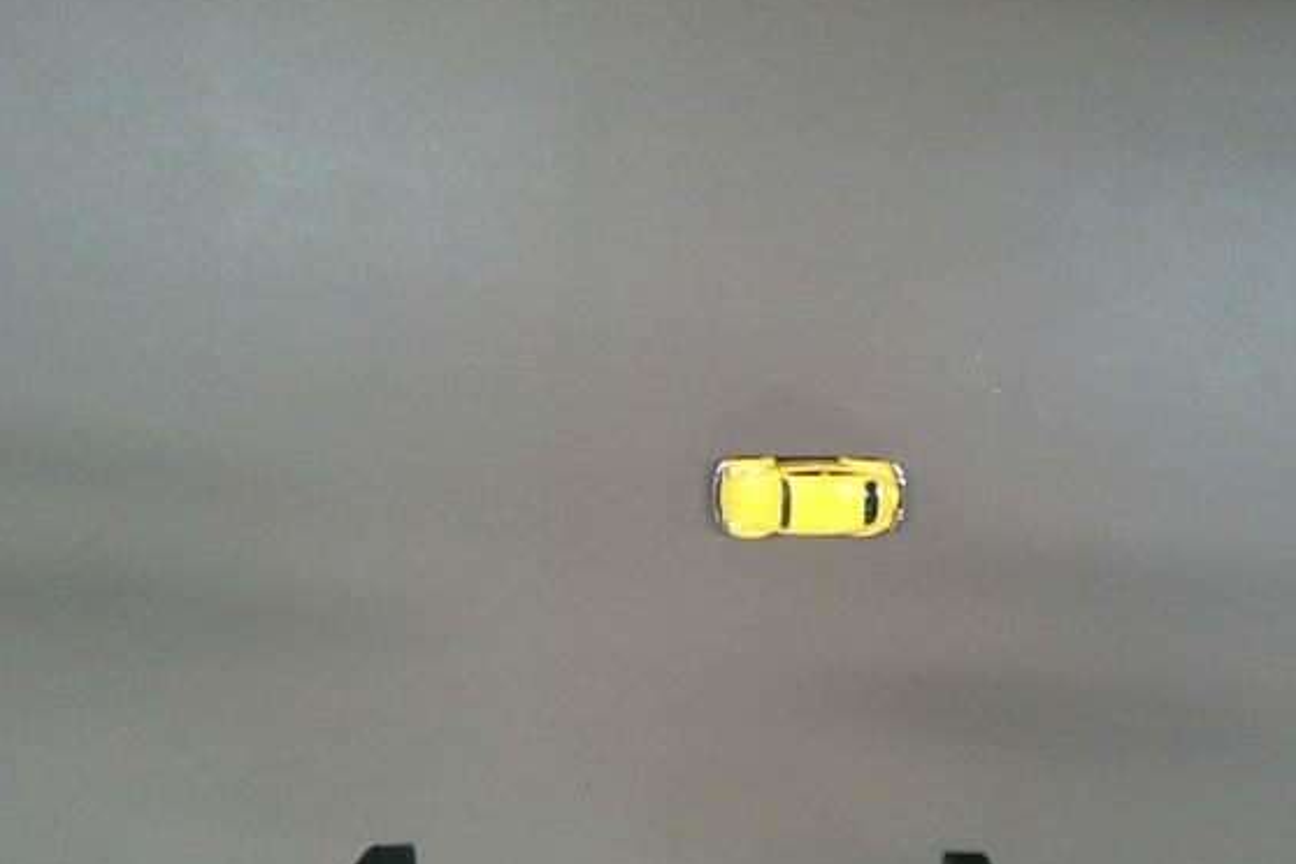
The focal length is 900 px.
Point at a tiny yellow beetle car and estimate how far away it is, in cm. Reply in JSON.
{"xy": [807, 495], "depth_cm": 51.2}
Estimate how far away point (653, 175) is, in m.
0.505
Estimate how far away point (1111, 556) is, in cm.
56.0
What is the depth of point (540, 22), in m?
0.485
